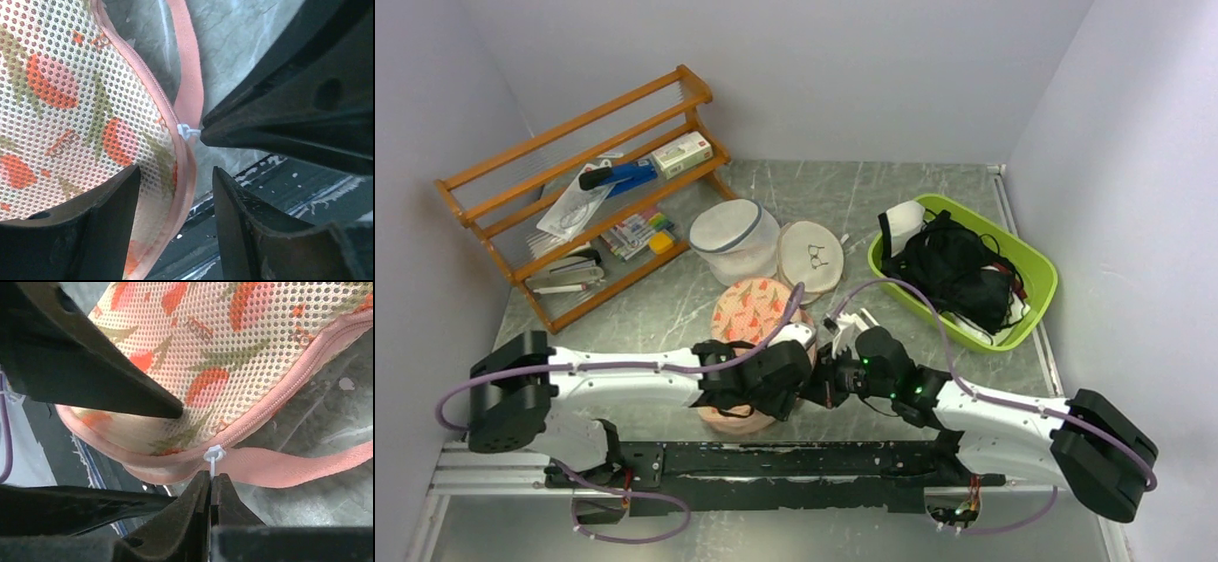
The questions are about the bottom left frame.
**Question:** What's the depth to point <162, 350>? Roughly is fine.
**Answer:** Estimated at 197 millimeters.

**Question:** Check: point <365, 457> nearer than 290 millimeters to camera? Write 1 for yes and 0 for no.
**Answer:** 1

**Question:** Compute the depth of point <260, 454> in camera coordinates. Roughly is fine.
**Answer:** It's roughly 193 millimeters from the lens.

**Question:** Am I right that point <192, 533> is closer to the camera than point <157, 339>, or not? Write 1 for yes and 0 for no.
**Answer:** 1

**Question:** Next: point <347, 359> or point <313, 331>, which is closer to the camera?
**Answer:** Point <313, 331>, by the look of it.

**Question:** need distance point <313, 331> to point <347, 359>
Roughly is fine.
**Answer:** Best guess: 47 millimeters.

